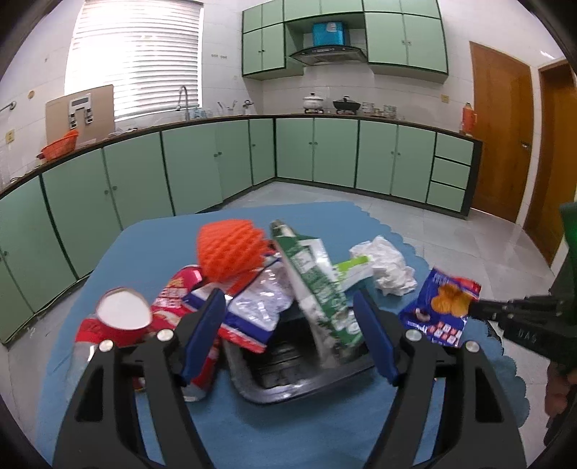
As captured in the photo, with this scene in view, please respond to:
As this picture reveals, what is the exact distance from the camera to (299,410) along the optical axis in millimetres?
145

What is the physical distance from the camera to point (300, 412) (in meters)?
0.143

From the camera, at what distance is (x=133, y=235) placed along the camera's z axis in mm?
420

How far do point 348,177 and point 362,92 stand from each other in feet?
3.652

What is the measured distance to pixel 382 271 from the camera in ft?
0.831

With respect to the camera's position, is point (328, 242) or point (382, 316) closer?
point (382, 316)

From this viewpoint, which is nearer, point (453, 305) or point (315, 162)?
point (453, 305)

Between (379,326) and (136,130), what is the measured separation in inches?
61.89

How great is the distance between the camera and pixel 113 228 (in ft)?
3.548

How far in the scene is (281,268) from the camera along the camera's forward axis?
0.235 metres

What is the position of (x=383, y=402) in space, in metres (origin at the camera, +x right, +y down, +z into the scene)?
(0.082, 0.146, 0.143)

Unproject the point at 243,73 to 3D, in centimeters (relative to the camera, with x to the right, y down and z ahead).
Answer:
(-60.7, -209.0, 222.6)

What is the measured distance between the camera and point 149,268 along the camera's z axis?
31.7 centimetres

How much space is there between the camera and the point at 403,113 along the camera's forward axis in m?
1.977

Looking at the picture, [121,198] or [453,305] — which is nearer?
[453,305]

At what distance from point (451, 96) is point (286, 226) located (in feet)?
8.885

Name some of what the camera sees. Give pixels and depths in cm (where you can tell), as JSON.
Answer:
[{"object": "green carton", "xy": [317, 289], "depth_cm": 18.4}, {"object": "black tray", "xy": [289, 382]}]

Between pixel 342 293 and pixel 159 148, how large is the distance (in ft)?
5.104
